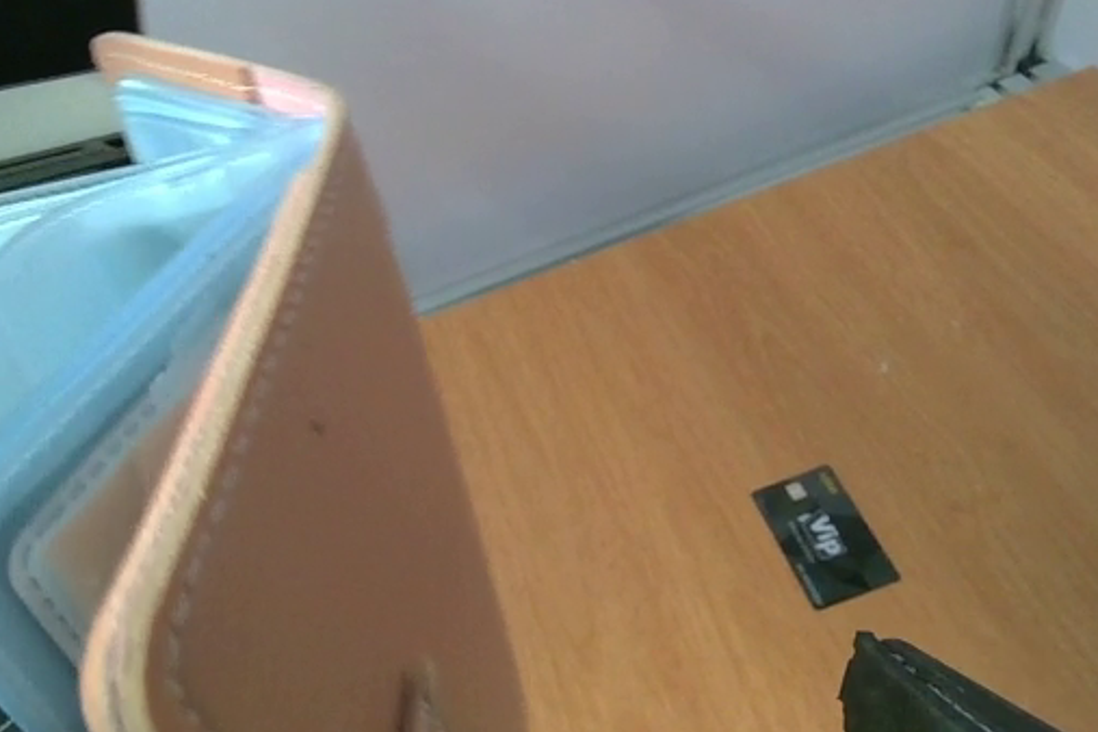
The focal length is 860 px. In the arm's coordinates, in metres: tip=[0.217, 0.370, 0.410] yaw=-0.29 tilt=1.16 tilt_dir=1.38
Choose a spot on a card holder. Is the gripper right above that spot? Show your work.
Card holder: at (204, 561)
Going straight down, the gripper lands: below the picture
Gap right in the picture ≈ -0.015 m
Gap up in the picture ≈ -0.003 m
Picture right, in the arm's axes = (cos(yaw), sin(yaw)) = (cos(-0.29), sin(-0.29)) = (0.958, -0.286)
Picture up, in the arm's axes = (-sin(yaw), cos(yaw)) = (0.286, 0.958)
Move = gap right · picture right + gap up · picture up = -0.015 · (0.958, -0.286) + (-0.003) · (0.286, 0.958) = (-0.015, 0.001) m
Target = tip + move = (0.217, 0.370) + (-0.015, 0.001) = (0.202, 0.371) m
Length of the move = √((-0.015)² + 0.001²) = 0.015 m
Lined up (within 0.02 m)? 0.015 < 0.02, so yes
